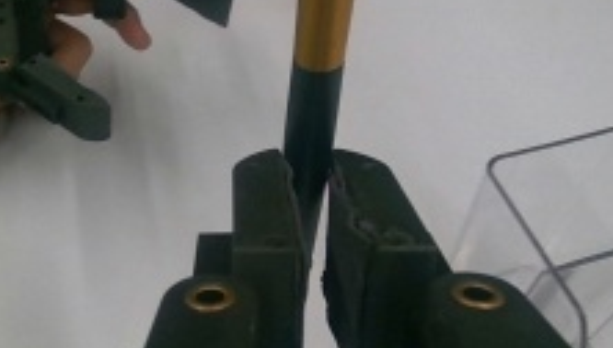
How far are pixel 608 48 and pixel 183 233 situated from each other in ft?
0.993

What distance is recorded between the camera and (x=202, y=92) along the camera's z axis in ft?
1.236

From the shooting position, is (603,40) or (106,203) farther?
(603,40)

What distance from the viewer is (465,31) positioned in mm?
418

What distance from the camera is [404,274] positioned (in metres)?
0.078

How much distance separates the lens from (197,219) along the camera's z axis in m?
0.321

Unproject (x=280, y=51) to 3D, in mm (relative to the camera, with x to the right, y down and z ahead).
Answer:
(-18, -82, 402)

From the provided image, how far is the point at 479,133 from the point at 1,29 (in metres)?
0.262

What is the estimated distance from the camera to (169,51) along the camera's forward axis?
39.8cm

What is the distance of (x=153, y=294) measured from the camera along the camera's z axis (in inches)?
11.55

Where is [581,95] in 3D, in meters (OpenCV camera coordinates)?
(0.169, -0.049, 0.385)

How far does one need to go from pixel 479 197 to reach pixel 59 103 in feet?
0.546

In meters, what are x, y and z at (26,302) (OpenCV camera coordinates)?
(-0.139, 0.064, 0.288)

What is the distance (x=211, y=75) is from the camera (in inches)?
15.19

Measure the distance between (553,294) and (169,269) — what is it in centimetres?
18.1

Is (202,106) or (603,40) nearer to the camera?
(202,106)

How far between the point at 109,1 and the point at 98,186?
10.2 centimetres

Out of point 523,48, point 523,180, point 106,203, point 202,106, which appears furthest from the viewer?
point 523,48

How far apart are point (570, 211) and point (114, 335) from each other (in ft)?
0.673

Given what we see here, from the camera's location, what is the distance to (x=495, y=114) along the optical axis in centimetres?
37.4

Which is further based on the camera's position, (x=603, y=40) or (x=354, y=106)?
(x=603, y=40)

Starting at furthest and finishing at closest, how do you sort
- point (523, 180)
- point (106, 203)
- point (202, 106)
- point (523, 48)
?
point (523, 48), point (202, 106), point (106, 203), point (523, 180)

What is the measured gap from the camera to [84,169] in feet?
1.106
